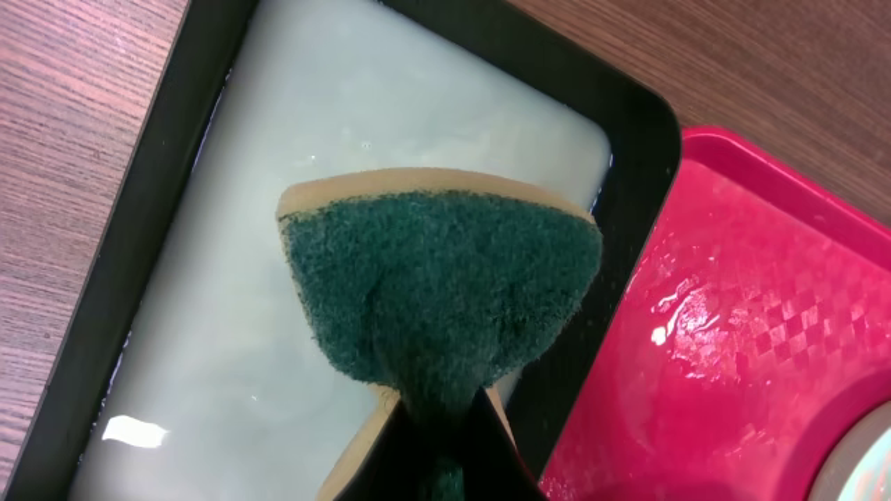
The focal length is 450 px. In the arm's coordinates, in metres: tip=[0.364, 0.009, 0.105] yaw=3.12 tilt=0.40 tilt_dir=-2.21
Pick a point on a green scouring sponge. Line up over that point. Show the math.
Green scouring sponge: at (443, 258)
Spot straight below the gripper: (382, 291)
Error right in the image ≈ -0.005 m, ignoring height (the point only appears right of the landing spot because of the viewpoint)
Error up in the image ≈ 0.036 m
Image right, in the arm's axes = (cos(yaw), sin(yaw)) = (cos(3.12), sin(3.12)) = (-1.000, 0.022)
Image up, in the arm's axes = (-sin(yaw), cos(yaw)) = (-0.022, -1.000)
Move = error right × image right + error up × image up = -0.005 × (-1.000, 0.022) + 0.036 × (-0.022, -1.000) = (0.004, -0.036) m
Goal = tip + move = (0.364, 0.009) + (0.004, -0.036) = (0.368, -0.027) m
Distance to move = √(0.004² + (-0.036)²) = 0.036 m
Lined up to begin with (within 0.02 m)? 0.036 ≥ 0.02, so no
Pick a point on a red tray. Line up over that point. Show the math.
Red tray: at (741, 370)
Spot straight below the gripper: (382, 291)
Error right in the image ≈ 0.211 m
Error up in the image ≈ -0.057 m
Image right, in the arm's axes = (cos(yaw), sin(yaw)) = (cos(3.12), sin(3.12)) = (-1.000, 0.022)
Image up, in the arm's axes = (-sin(yaw), cos(yaw)) = (-0.022, -1.000)
Move = error right × image right + error up × image up = 0.211 × (-1.000, 0.022) + (-0.057) × (-0.022, -1.000) = (-0.210, 0.062) m
Goal = tip + move = (0.364, 0.009) + (-0.210, 0.062) = (0.154, 0.071) m
Distance to move = √((-0.210)² + 0.062²) = 0.219 m
Lined up to begin with (within 0.02 m)? 0.219 ≥ 0.02, so no
